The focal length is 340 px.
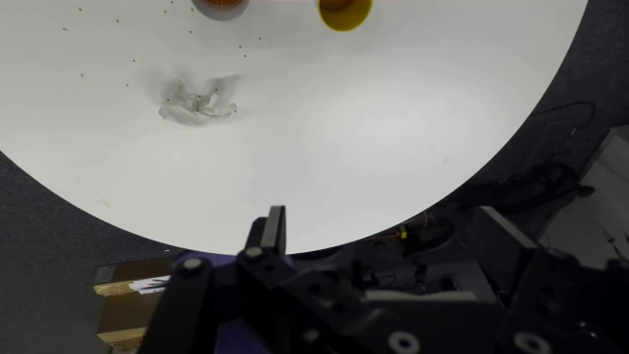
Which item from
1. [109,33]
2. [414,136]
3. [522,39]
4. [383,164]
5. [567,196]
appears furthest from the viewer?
[567,196]

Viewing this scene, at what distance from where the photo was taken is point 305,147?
798mm

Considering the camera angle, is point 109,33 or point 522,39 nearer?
point 109,33

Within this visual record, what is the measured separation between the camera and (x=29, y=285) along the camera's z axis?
2372 millimetres

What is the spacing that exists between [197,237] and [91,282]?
203.7cm

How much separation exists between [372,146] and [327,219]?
0.286 metres

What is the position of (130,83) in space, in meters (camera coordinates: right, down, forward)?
(-0.335, -0.174, 0.632)

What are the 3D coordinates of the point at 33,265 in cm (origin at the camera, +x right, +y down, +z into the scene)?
(-181.8, 58.5, 221.9)

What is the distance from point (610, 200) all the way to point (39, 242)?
3.483 m

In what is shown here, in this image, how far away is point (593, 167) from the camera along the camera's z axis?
6.961ft

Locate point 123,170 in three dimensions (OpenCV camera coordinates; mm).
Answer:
(-429, -13, 776)

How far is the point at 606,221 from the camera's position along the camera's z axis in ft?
6.683

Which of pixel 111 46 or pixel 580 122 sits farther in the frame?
pixel 580 122

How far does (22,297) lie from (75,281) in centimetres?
43.2

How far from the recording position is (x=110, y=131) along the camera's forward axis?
0.698m

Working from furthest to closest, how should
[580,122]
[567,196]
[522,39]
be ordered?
[567,196] > [580,122] > [522,39]

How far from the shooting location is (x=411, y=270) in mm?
2200

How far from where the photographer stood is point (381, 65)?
2.211ft

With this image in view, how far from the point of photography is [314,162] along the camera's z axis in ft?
2.742

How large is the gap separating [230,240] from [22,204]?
1576mm

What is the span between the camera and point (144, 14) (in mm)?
553

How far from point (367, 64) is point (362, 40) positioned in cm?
5.1

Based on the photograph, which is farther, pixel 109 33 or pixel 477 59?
pixel 477 59
